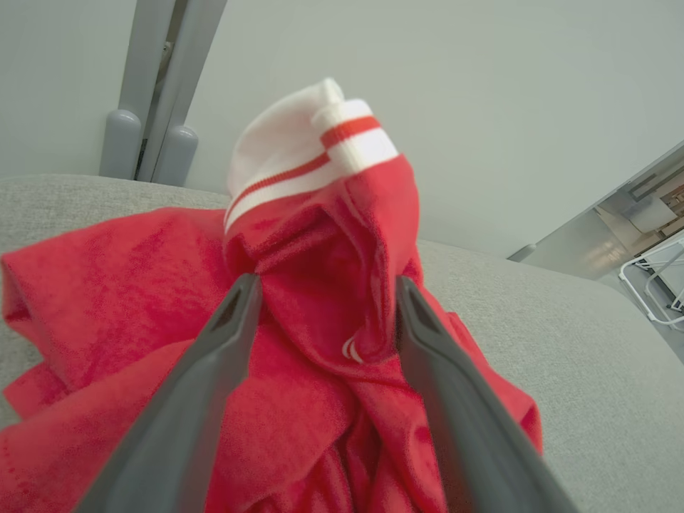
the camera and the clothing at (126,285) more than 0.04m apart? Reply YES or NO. YES
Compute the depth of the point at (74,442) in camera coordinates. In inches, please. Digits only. 3
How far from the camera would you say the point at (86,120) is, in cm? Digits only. 40
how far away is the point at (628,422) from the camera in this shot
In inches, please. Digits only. 14
